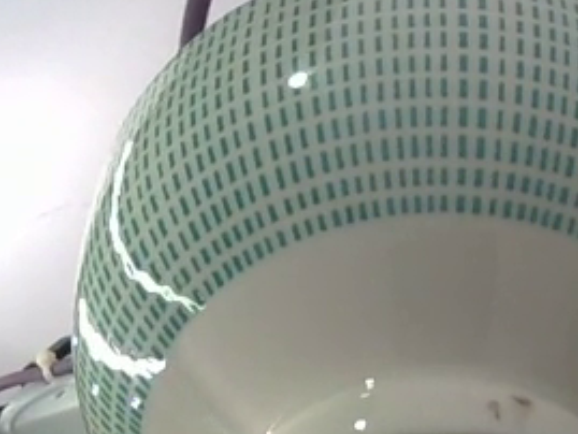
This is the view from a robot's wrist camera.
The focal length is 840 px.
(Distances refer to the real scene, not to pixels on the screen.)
[request] distance from the point at (495, 31) to the point at (392, 16)?
[reply] 0.4 inches.
[request] Depth of the point at (48, 117) from the viewer?
[reply] 31.9 inches.
[request] I'd like to know the distance between the point at (514, 301) and the point at (48, 117).
[reply] 30.4 inches.
